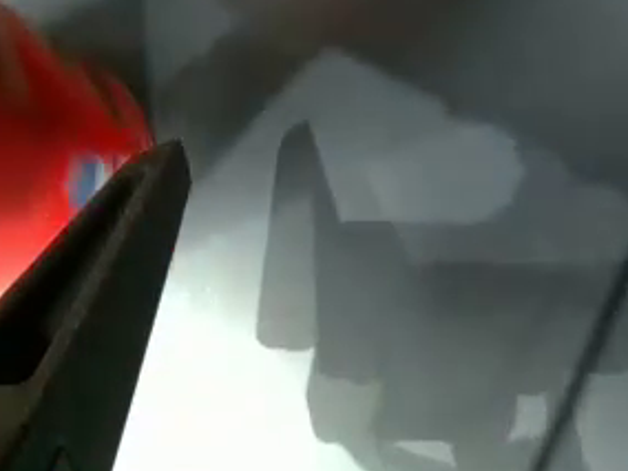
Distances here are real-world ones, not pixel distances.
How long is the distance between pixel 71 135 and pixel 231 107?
0.220ft

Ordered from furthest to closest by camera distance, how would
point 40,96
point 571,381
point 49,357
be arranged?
point 571,381 → point 40,96 → point 49,357

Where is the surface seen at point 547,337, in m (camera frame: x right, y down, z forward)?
(0.063, 0.028, 0.193)

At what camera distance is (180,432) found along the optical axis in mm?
203

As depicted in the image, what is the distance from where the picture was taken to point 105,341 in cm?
9.4

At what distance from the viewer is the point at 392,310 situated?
7.82 inches

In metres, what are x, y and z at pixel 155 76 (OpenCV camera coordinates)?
(-0.044, -0.045, 0.213)

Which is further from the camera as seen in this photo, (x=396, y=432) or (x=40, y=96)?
(x=396, y=432)

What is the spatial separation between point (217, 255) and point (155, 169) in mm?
93

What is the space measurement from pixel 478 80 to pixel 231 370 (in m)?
0.10

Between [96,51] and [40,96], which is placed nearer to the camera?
[40,96]

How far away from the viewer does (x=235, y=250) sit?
8.08 inches

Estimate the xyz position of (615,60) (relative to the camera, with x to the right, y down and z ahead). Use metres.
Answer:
(0.088, -0.051, 0.200)

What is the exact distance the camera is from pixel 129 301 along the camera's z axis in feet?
0.34

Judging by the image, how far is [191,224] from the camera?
208 millimetres

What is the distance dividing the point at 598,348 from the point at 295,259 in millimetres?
86

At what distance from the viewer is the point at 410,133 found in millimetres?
204

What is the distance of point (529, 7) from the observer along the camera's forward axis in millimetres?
205

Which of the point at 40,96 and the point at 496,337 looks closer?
the point at 40,96

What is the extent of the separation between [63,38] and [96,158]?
0.07m

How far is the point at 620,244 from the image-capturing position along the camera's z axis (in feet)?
0.64

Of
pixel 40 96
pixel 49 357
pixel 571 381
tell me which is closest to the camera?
pixel 49 357

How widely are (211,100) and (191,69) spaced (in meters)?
0.01
